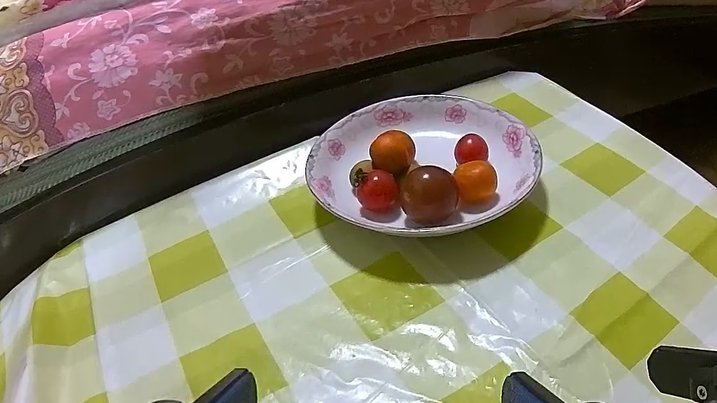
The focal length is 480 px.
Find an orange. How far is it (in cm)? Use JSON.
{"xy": [475, 176], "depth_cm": 33.6}
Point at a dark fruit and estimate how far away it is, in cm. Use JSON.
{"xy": [429, 196], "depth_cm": 32.1}
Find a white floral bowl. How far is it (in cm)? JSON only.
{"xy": [436, 121], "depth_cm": 41.8}
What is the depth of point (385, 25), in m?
0.420
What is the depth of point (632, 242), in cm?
31.5
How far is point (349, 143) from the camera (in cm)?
40.6
